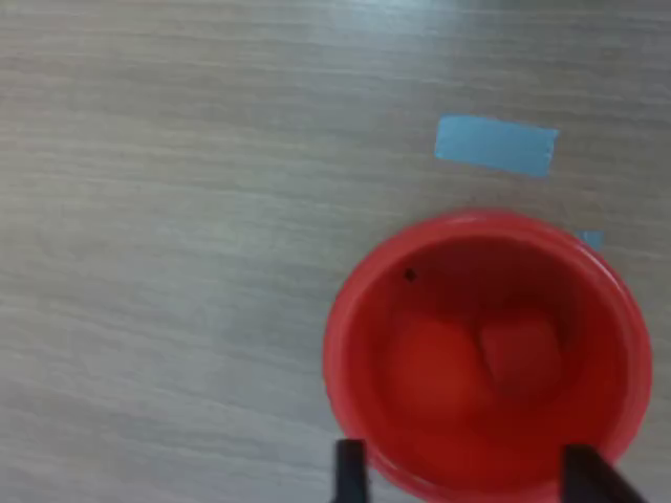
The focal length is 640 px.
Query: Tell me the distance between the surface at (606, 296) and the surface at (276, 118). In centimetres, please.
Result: 14.6 cm
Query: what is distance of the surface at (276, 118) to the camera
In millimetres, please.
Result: 265 mm
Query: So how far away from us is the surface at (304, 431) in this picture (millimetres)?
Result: 293 mm
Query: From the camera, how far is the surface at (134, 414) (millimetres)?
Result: 311 mm
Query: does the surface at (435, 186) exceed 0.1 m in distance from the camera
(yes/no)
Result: yes
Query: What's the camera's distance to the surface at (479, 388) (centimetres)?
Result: 26.0 cm
